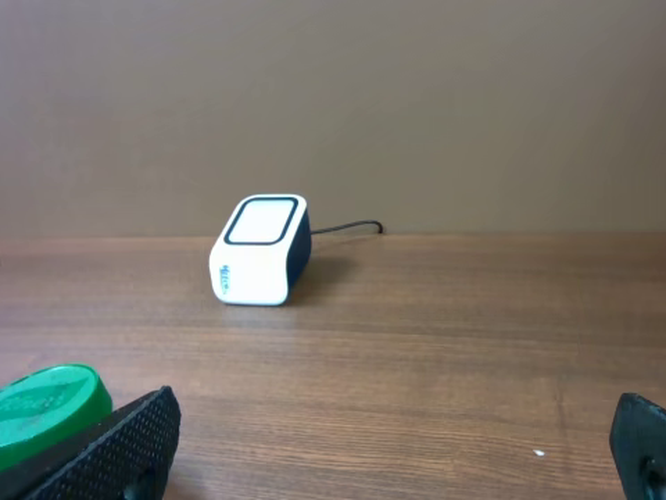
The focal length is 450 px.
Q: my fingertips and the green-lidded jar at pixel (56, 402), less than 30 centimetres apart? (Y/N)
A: Y
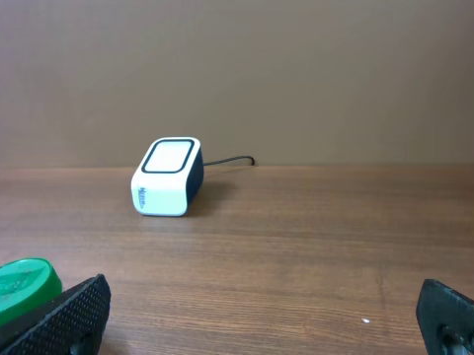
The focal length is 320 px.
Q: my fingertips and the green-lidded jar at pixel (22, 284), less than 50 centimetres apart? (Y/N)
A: Y
